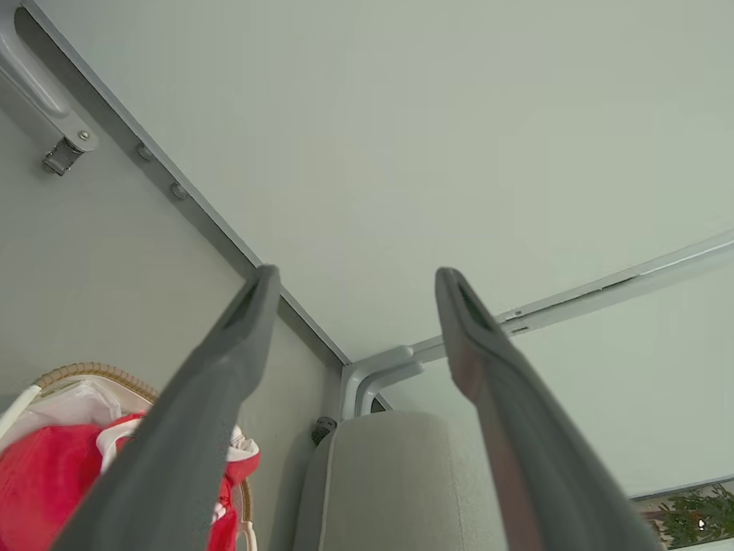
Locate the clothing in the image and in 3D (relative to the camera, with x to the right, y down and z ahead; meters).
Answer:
[34, 488], at (-0.317, 0.203, 0.334)

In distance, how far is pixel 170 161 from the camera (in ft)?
2.38

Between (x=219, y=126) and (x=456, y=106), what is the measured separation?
1.353ft

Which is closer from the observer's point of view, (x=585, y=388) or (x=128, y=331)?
(x=128, y=331)

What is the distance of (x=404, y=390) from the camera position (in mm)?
1091

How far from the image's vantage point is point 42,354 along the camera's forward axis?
476 mm

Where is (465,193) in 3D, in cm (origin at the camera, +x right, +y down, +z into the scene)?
(18.7, -15.4, 75.0)

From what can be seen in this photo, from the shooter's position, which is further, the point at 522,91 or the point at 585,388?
the point at 585,388

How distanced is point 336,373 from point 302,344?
0.525 feet

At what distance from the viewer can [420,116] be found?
0.67 m

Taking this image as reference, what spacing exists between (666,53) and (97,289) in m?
0.94

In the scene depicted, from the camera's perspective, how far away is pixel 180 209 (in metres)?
0.82

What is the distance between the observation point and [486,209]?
766 mm

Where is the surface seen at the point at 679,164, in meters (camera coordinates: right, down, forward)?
(0.547, -0.195, 0.691)

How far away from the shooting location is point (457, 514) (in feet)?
1.91

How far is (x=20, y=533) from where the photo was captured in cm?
30.9

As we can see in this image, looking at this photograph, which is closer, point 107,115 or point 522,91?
point 522,91

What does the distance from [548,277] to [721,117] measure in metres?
0.39
